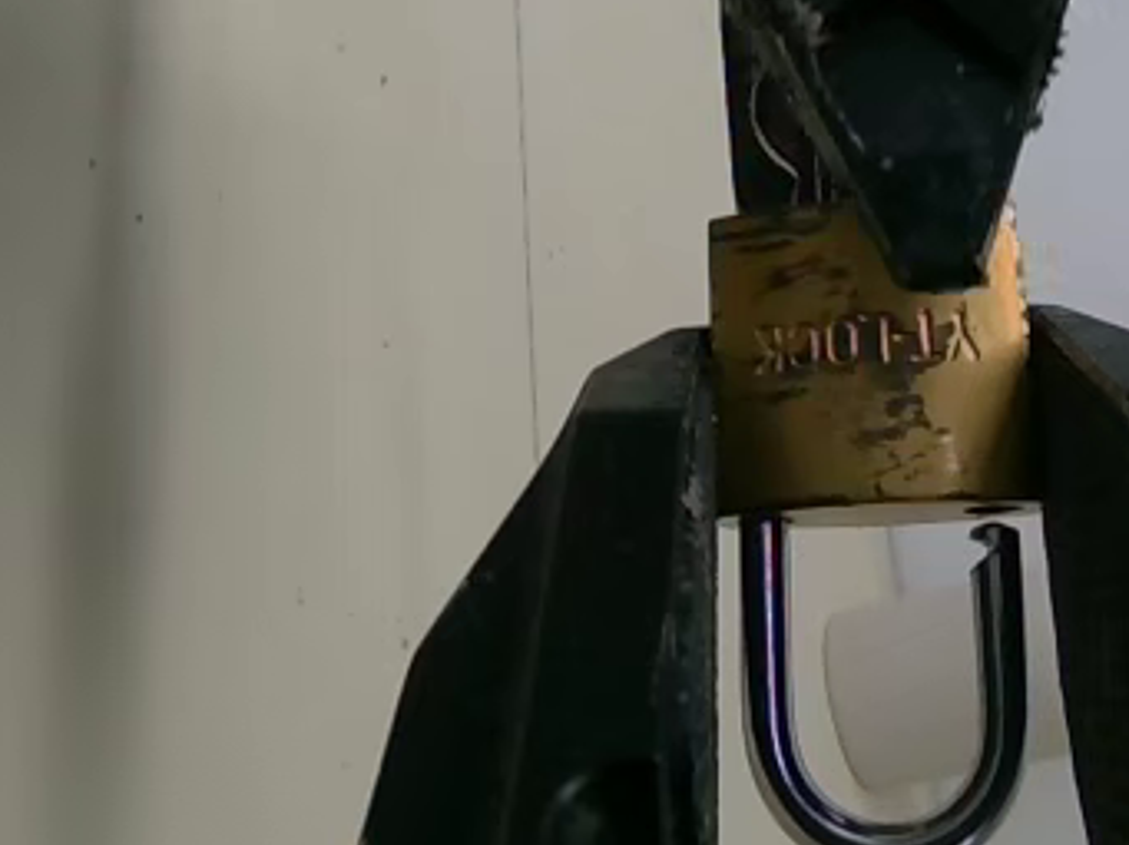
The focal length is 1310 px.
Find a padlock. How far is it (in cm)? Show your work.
Location: (865, 389)
Edge pixels: (713, 356), (1028, 356)
Apparent span = 1028 - 713 = 315 px
Physical span ≈ 2.2 cm
Distance = focal length × physical span / apparent span = 1310 × 2.2 / 315 = 9.1 cm
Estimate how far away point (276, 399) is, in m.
0.239
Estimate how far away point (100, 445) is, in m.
0.197
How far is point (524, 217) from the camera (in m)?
0.355
